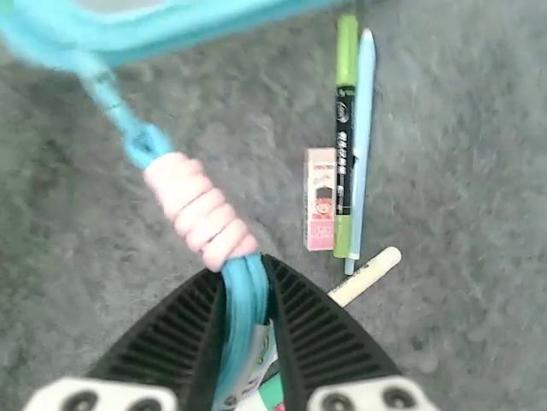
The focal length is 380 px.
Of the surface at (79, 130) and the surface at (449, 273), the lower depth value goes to the surface at (79, 130).
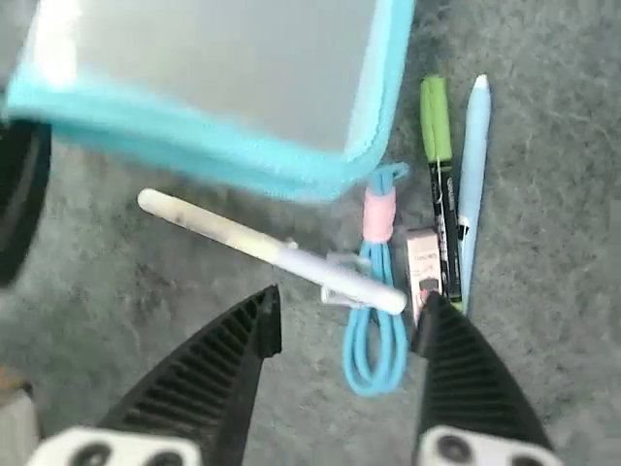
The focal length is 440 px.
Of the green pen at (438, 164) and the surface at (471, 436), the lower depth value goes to the surface at (471, 436).
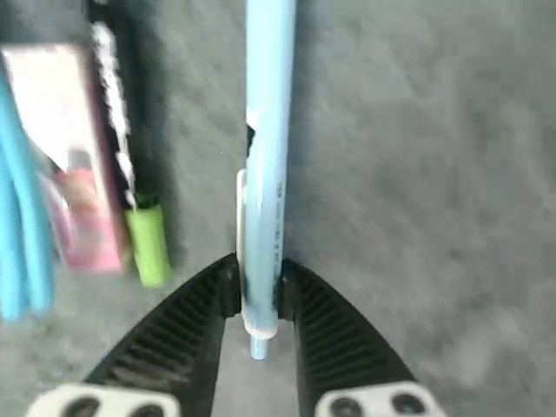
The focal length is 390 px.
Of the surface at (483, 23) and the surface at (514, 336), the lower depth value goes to the surface at (483, 23).
